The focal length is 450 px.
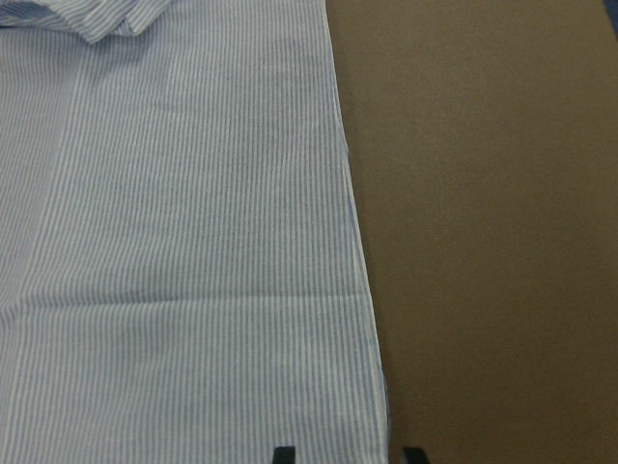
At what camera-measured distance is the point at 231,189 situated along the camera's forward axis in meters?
0.22

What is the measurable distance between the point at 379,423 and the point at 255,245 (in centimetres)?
9.3

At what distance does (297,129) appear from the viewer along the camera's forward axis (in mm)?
234

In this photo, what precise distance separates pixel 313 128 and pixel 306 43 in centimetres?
6.0

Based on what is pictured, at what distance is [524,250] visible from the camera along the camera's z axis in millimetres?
197

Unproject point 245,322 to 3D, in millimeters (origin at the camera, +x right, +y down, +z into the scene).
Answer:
(-28, 40, 194)

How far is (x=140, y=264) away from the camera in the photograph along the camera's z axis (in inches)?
8.24

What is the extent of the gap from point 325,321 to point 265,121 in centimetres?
11.2

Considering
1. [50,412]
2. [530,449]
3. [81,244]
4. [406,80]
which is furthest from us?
[406,80]

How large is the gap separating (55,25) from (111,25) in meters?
0.04

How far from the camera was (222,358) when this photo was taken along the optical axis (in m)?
0.19

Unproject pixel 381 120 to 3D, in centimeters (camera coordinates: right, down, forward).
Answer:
(3.7, -5.7, 23.2)

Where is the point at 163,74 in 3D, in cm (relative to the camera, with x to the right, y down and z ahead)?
(-8.4, -9.0, 25.7)

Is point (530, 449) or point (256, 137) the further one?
point (256, 137)

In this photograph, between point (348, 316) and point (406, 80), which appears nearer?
point (348, 316)

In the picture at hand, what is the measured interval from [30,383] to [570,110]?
283 mm

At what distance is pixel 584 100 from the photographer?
0.23 metres

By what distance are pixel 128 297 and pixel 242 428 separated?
79 mm

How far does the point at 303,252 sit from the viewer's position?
0.672 ft

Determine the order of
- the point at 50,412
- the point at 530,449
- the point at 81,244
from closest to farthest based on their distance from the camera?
the point at 530,449 → the point at 50,412 → the point at 81,244

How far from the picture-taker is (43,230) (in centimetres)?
22.1

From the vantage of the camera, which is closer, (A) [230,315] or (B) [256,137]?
(A) [230,315]

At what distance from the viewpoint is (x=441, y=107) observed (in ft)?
0.76
